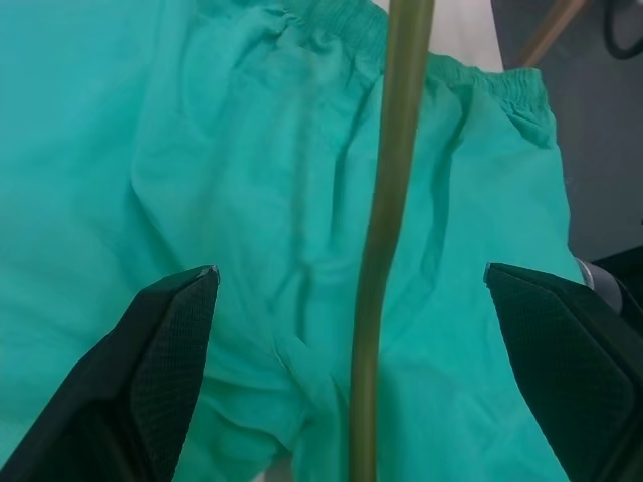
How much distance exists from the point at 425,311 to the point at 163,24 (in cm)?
18.3

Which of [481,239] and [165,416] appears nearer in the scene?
[165,416]

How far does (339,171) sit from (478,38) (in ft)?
0.757

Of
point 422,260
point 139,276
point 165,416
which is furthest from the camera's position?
point 422,260

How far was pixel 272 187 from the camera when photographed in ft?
0.548

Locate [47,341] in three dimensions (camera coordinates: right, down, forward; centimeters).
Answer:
(-8.3, 3.0, 11.8)

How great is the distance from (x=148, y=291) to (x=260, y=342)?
58 millimetres

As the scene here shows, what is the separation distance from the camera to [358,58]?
0.766 feet

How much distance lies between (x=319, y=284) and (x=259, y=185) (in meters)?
0.049

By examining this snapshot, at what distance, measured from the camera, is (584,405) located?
6.7 centimetres

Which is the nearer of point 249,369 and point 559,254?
point 249,369

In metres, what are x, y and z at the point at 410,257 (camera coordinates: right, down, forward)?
(0.039, 0.007, 0.177)

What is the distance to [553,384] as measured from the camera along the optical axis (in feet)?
0.251

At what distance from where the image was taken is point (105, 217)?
0.427 ft

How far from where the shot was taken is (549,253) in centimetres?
19.6

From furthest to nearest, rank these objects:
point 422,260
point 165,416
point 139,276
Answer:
1. point 422,260
2. point 139,276
3. point 165,416

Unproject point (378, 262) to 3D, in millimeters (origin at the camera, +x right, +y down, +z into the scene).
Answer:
(14, 5, 102)

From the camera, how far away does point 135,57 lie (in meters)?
0.174

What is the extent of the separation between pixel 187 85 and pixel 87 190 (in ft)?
0.241

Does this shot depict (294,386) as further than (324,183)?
No

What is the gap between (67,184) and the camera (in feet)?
0.431

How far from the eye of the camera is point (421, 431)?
5.20 inches

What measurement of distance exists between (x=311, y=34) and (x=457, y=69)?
98mm
